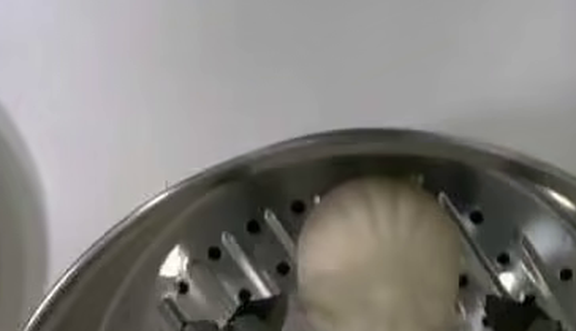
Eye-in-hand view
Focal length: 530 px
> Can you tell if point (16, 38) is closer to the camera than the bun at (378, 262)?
no
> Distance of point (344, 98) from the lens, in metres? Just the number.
0.396
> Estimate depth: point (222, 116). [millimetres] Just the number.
403
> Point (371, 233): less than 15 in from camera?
yes
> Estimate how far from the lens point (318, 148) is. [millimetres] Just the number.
197
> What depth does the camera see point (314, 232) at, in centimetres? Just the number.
23.7
